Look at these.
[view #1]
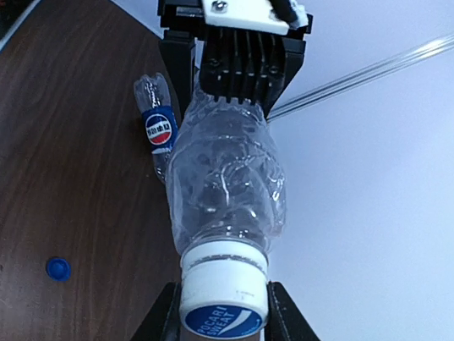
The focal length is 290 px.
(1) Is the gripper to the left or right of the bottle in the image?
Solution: right
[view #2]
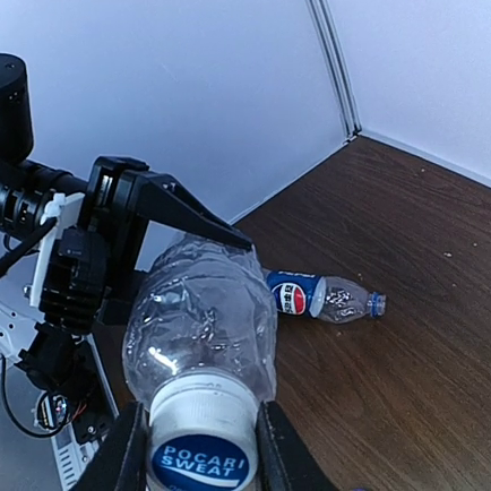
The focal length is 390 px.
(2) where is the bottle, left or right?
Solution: right
